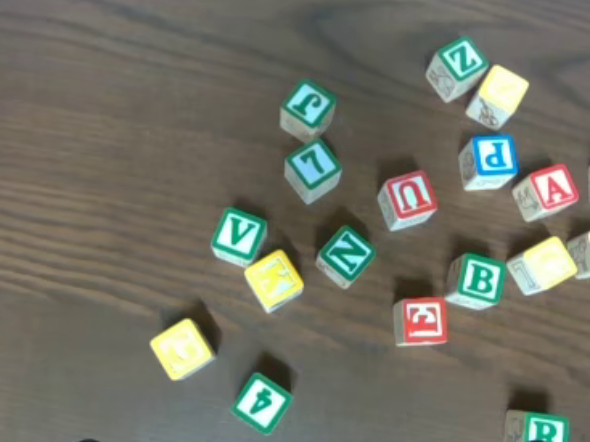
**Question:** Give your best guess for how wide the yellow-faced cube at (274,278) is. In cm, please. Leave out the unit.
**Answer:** 3.1

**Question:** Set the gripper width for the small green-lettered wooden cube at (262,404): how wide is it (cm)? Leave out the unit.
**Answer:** 2.9

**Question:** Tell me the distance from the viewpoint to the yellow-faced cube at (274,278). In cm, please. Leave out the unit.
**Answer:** 35.0

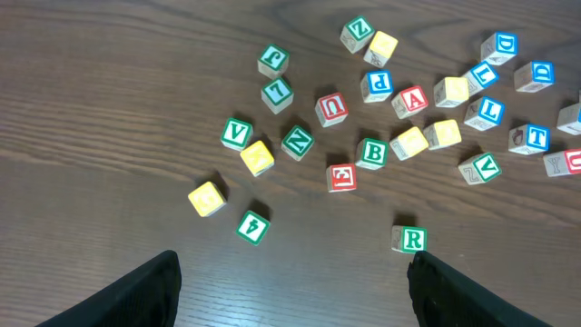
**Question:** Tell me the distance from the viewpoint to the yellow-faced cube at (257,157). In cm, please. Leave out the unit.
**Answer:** 34.9

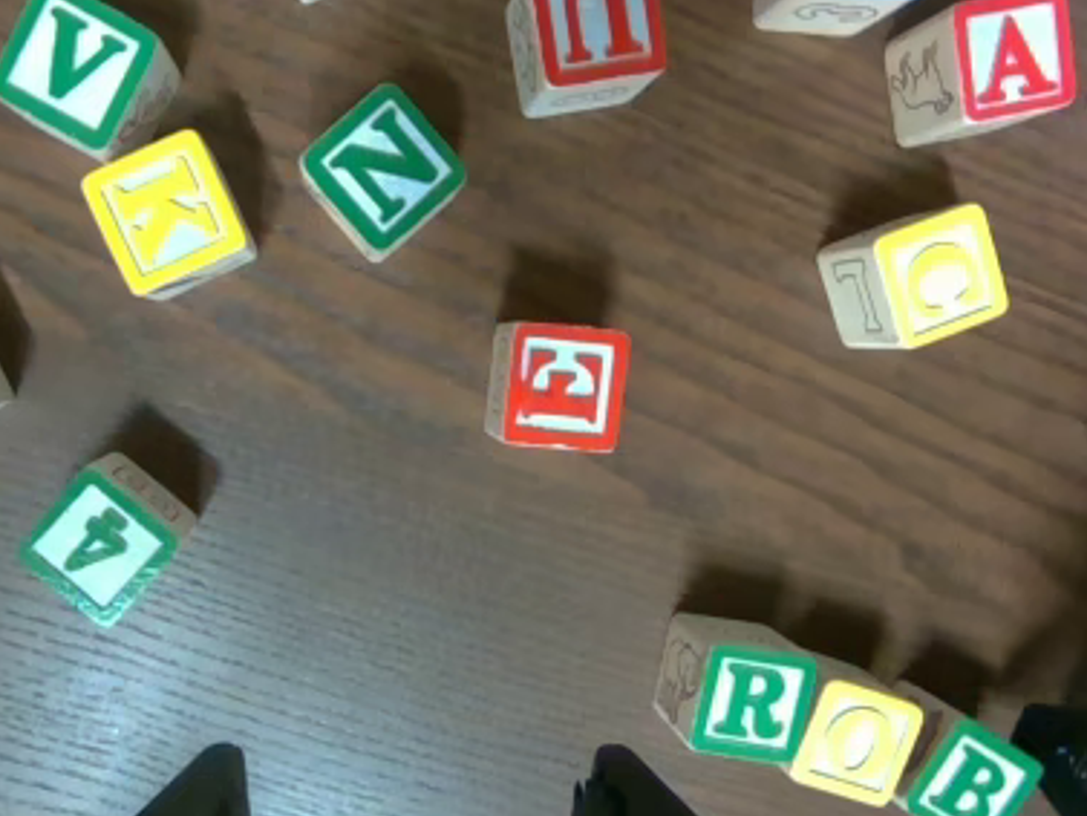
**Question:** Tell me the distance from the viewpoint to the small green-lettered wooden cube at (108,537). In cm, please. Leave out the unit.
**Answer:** 22.8

